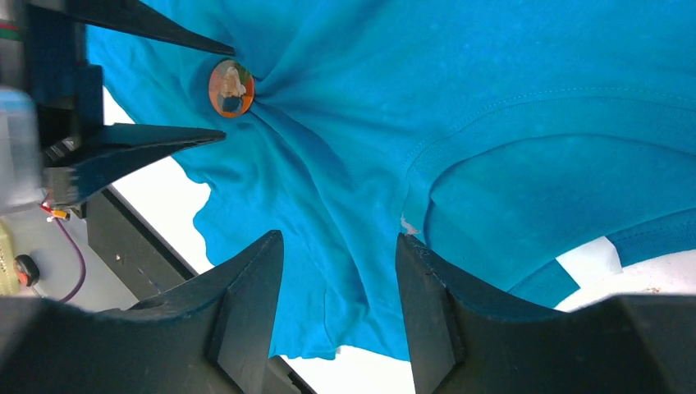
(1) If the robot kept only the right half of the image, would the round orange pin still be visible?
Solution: No
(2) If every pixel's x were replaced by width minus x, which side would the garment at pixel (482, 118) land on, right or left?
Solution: Left
